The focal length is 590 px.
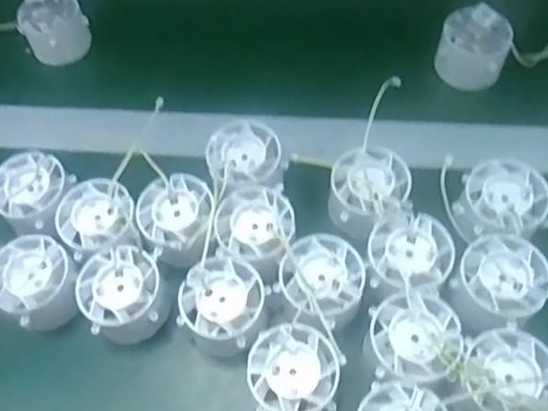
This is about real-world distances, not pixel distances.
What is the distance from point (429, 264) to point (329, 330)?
72 millimetres

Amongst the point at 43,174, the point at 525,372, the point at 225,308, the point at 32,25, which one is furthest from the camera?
the point at 32,25

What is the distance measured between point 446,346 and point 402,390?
36 mm

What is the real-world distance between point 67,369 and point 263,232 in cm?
51.0

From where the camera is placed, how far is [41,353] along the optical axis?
745 mm

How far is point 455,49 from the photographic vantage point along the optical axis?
43.7 centimetres

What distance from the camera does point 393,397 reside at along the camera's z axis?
0.309 meters

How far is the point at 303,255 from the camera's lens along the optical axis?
34.8 cm

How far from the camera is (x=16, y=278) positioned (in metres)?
0.352

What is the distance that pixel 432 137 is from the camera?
437 millimetres

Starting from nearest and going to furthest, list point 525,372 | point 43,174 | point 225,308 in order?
point 525,372 < point 225,308 < point 43,174

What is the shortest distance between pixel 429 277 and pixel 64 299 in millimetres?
216

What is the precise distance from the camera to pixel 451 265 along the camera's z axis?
13.48 inches

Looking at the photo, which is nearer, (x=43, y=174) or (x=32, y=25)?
(x=43, y=174)

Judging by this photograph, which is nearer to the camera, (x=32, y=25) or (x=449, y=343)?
(x=449, y=343)

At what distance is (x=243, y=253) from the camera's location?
36.0cm

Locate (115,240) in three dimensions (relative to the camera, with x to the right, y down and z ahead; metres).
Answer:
(-0.097, 0.021, 0.356)

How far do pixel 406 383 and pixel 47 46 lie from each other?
369mm

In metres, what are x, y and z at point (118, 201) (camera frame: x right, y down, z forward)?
(-0.099, -0.003, 0.371)

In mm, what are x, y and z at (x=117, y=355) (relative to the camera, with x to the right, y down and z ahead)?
(-206, 197, 763)

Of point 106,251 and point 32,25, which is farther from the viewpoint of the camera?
point 32,25

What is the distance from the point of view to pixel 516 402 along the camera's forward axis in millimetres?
301
